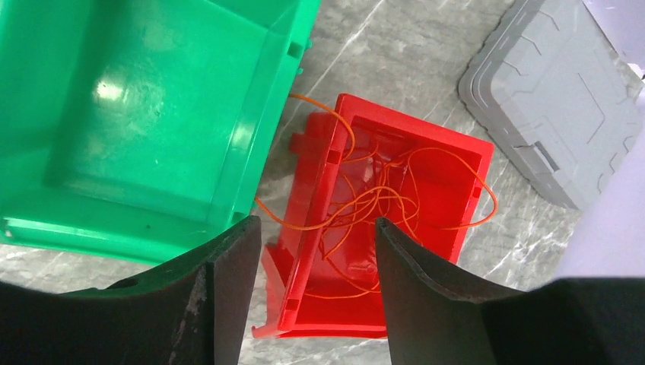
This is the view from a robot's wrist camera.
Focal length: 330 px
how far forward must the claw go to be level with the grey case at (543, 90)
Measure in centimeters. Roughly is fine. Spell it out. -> fifteen centimetres
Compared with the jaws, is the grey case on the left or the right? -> right
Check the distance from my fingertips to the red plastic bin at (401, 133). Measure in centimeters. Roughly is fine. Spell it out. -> nine centimetres
